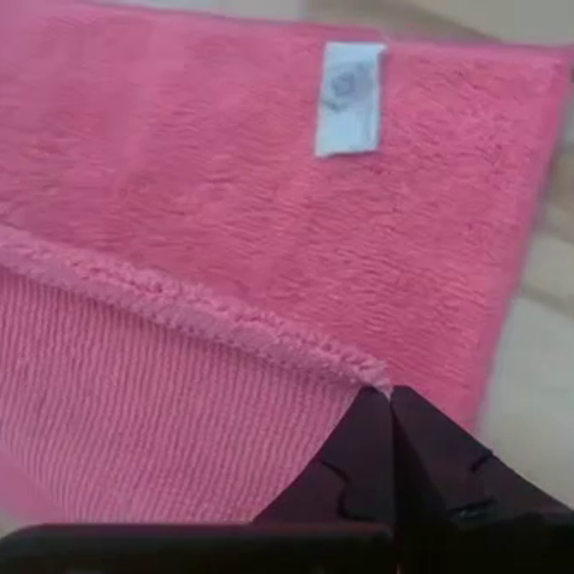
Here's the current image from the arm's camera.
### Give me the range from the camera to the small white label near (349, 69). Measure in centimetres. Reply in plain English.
From the viewpoint of this photo, the small white label near (349, 69) is 18.1 centimetres away.

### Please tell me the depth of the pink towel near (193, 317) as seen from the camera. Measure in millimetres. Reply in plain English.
The estimated depth of the pink towel near (193, 317) from the camera is 159 millimetres.

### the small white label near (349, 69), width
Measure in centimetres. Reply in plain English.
The real width of the small white label near (349, 69) is roughly 2.0 centimetres.

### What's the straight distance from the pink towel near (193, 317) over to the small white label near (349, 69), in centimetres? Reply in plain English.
The 3D distance between the pink towel near (193, 317) and the small white label near (349, 69) comes to 9.5 centimetres.

